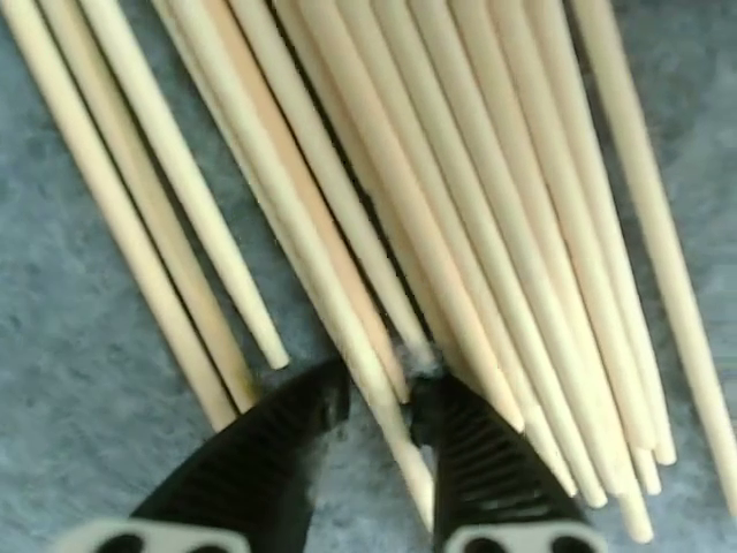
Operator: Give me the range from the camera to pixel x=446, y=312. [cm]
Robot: 10.7 centimetres
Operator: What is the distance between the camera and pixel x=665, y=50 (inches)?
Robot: 3.7 inches
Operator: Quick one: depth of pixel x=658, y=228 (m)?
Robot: 0.102 metres
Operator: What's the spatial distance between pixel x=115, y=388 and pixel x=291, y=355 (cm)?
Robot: 4.1 centimetres
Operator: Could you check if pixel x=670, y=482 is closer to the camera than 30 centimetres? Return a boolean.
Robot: true
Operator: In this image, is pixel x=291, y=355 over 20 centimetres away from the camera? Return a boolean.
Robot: false
